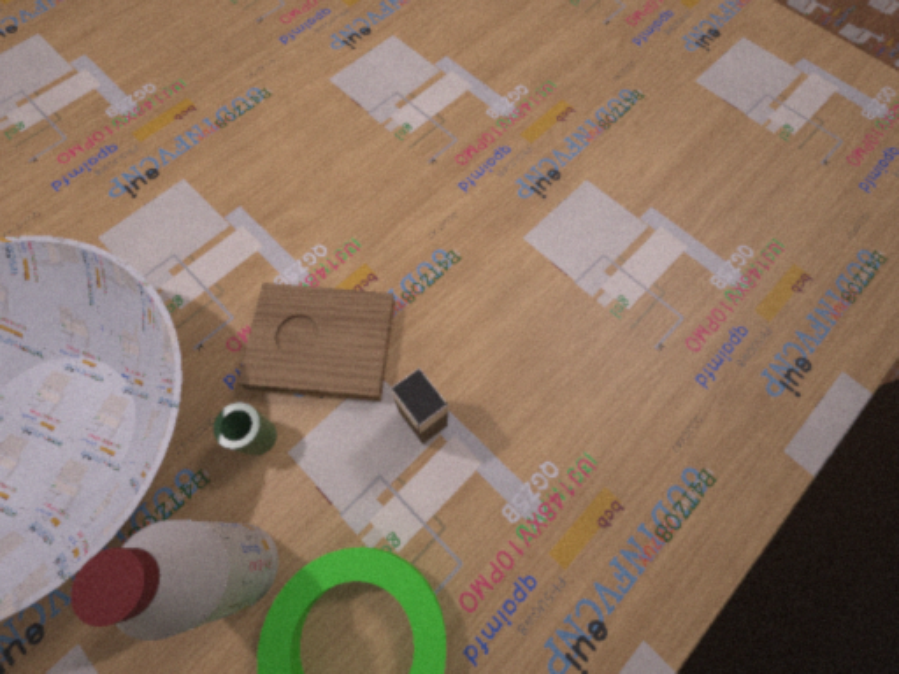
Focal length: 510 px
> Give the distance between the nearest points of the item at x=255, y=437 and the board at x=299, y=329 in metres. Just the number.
0.020
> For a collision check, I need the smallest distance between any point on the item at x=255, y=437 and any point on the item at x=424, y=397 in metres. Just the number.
0.091
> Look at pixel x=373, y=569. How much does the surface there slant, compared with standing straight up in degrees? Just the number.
90
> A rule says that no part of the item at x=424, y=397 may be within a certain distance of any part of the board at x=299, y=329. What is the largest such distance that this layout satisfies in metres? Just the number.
0.016
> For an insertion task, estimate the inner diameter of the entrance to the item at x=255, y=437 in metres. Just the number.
0.021
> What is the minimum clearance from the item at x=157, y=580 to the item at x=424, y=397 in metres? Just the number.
0.122
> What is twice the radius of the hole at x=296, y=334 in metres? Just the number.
0.034
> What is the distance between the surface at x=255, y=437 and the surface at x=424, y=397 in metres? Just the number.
0.119
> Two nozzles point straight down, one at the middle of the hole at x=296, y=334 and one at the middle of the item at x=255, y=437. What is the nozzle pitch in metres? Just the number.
0.080
